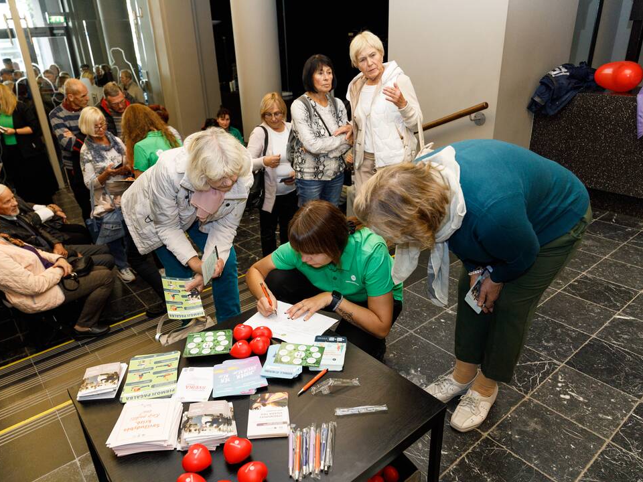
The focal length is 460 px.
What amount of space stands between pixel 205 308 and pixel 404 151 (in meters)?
1.72

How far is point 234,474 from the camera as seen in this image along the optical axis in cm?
119

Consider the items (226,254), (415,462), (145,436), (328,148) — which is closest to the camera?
(145,436)

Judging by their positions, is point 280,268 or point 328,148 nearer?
point 280,268

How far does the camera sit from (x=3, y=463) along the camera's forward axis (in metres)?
2.03

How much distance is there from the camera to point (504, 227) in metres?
1.40

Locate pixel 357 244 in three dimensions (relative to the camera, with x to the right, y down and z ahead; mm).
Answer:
(144, 12, 1884)

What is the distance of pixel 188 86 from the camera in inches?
269

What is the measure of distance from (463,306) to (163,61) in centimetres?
630

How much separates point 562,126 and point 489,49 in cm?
114

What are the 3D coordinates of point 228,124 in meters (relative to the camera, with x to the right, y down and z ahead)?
(-0.93, -1.17, 4.64)

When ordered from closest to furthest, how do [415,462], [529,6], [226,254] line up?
[415,462] < [226,254] < [529,6]

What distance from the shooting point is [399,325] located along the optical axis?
283cm

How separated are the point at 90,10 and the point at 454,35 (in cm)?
526

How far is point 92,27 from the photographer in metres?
6.51

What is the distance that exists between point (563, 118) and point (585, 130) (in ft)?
0.71

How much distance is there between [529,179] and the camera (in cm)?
152

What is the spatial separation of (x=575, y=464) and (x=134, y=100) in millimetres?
7014

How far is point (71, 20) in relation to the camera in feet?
20.7

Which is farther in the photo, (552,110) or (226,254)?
(552,110)

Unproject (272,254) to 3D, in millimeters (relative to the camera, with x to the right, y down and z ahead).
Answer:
(-231, 64, 2165)

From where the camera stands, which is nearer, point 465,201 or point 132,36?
point 465,201

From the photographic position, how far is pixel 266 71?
4.92 metres
